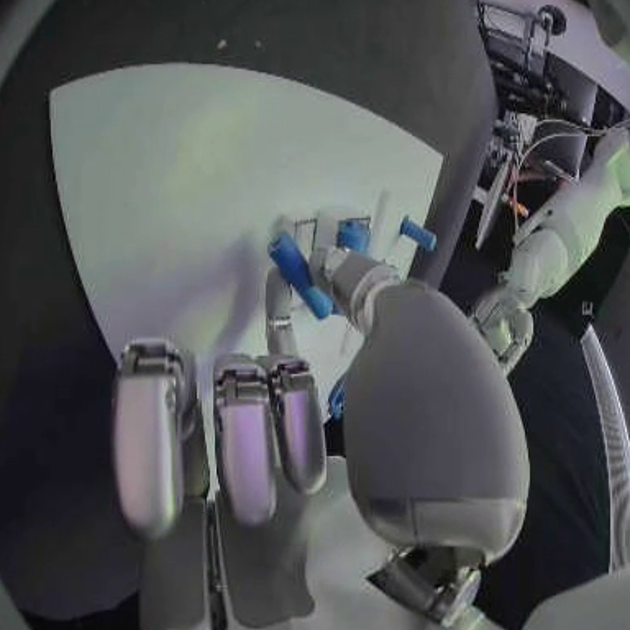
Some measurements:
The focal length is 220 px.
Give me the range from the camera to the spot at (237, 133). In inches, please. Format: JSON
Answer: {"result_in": 3.7}
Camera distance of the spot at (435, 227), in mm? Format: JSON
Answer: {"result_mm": 366}
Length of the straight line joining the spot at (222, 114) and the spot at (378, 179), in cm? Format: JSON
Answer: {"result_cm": 14.7}
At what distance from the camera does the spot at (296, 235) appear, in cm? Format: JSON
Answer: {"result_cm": 13.9}
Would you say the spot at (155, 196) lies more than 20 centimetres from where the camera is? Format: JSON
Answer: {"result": false}
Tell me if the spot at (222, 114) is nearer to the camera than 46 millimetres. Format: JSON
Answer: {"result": false}
